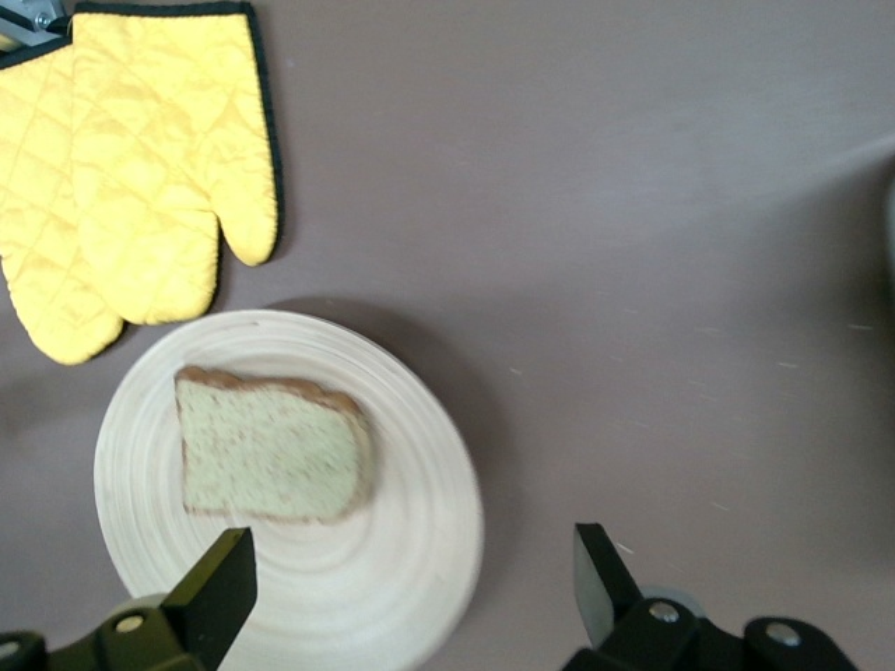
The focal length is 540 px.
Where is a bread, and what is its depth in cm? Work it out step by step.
Pixel: (277, 448)
Edges: (183, 438), (372, 457)
Size in pixels = √((372 - 183)² + (457 - 438)²) = 190 px
Physical size ≈ 14.2 cm
Depth = focal length × physical size / size in pixels = 540 × 14.2 / 190 = 40.4 cm
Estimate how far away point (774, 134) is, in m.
0.338
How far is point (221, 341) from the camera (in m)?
0.393
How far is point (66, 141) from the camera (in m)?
0.403
